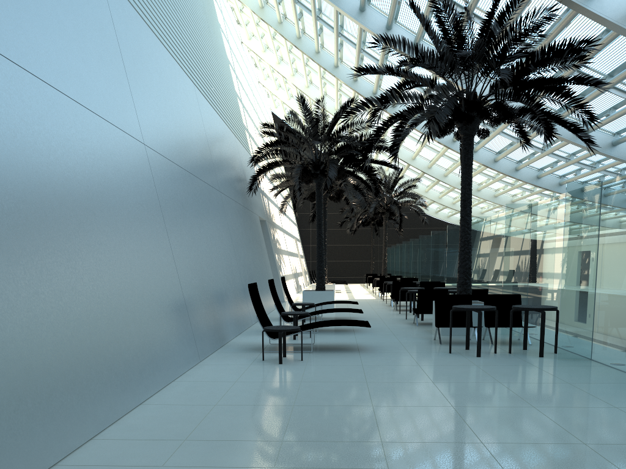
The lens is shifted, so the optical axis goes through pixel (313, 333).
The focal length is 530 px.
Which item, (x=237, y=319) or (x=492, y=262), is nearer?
(x=237, y=319)

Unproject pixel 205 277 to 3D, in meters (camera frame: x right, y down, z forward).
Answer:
(-1.92, -1.00, 9.51)

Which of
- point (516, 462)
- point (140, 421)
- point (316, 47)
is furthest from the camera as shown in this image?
point (316, 47)

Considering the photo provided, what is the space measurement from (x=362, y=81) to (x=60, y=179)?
19694 mm

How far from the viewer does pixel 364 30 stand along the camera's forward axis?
17480mm

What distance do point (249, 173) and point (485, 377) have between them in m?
14.3

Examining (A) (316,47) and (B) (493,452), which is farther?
(A) (316,47)

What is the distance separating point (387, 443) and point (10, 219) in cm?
342

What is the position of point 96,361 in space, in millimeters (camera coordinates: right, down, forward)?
(-1988, 255, 4903)

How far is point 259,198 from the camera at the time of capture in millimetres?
20322

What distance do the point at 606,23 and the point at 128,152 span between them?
937 centimetres

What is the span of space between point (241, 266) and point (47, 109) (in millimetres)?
8296

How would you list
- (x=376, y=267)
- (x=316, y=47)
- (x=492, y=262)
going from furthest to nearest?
(x=376, y=267) > (x=316, y=47) > (x=492, y=262)

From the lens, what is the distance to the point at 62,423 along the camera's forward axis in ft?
13.6

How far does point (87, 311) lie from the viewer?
4.94 meters

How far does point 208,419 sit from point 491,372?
4.03m

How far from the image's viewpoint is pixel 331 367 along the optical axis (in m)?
7.63

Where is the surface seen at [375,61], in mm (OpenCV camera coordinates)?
(2243, -9755, 19081)

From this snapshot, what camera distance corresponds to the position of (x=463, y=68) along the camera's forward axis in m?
10.6

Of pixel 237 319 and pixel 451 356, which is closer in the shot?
pixel 451 356

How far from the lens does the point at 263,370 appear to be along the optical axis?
291 inches

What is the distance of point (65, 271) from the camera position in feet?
15.4

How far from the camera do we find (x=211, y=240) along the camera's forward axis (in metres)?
10.6
